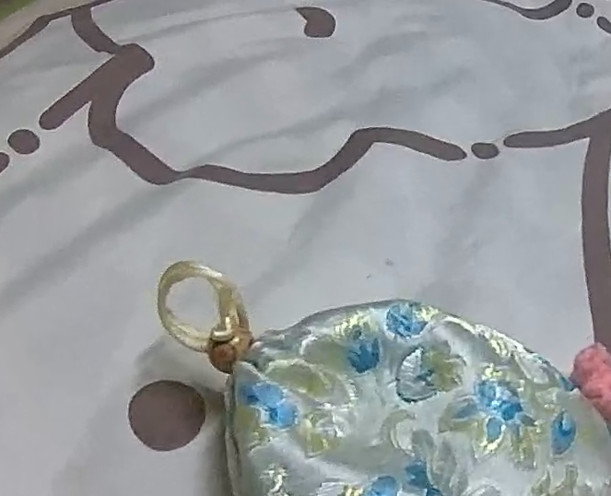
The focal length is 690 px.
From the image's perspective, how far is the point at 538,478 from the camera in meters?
0.13

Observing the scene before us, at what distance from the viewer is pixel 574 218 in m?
0.25

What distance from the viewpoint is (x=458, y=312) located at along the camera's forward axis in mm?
210

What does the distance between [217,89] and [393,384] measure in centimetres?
19.3

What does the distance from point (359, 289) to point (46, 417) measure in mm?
102

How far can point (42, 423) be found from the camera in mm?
165

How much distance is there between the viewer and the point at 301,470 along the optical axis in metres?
0.13

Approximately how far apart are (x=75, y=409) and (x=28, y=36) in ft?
0.81

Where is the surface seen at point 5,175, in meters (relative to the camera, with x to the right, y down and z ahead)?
(-0.113, -0.031, 0.243)

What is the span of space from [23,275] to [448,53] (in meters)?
0.25

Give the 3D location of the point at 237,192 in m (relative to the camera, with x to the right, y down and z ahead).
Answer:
(-0.024, -0.020, 0.245)

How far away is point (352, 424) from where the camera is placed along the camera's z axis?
13.7 centimetres

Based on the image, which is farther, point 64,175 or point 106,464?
point 64,175

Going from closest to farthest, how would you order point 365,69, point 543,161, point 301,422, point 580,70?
point 301,422 → point 543,161 → point 365,69 → point 580,70

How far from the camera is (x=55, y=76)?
0.987ft

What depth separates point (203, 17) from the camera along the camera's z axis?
0.36 meters

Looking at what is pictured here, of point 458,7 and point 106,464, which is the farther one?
point 458,7

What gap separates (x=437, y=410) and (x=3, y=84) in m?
0.26

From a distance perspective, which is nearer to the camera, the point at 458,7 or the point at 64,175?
the point at 64,175

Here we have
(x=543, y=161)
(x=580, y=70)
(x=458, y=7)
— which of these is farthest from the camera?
(x=458, y=7)

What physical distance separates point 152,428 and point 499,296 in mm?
116

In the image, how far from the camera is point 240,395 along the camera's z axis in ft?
0.47

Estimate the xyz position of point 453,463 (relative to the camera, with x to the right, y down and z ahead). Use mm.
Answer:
(30, 43, 132)
